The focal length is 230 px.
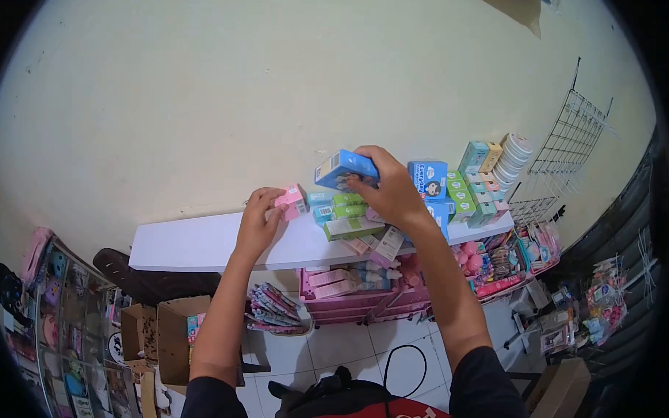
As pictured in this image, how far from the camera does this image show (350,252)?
1.735ft

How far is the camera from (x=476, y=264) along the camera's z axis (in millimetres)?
610

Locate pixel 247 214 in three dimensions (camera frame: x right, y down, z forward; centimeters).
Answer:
(-16.6, 1.0, 40.9)

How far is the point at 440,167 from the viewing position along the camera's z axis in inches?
17.98

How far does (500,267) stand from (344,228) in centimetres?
87.0

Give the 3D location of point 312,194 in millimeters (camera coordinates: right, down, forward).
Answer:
(-51, -34, 539)

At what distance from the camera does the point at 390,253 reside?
0.42m

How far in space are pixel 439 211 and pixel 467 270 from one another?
0.38 metres

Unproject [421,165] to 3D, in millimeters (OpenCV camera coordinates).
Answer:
(189, -93, 455)

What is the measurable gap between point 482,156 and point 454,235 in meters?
0.21

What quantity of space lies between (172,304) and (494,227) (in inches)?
48.59

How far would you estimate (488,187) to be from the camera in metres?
0.47

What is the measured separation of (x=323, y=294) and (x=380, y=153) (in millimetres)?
443

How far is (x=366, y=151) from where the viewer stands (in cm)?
32.2

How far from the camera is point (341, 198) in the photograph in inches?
18.78

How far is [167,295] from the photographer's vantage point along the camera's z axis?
80.0 centimetres

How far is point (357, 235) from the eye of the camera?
474 mm
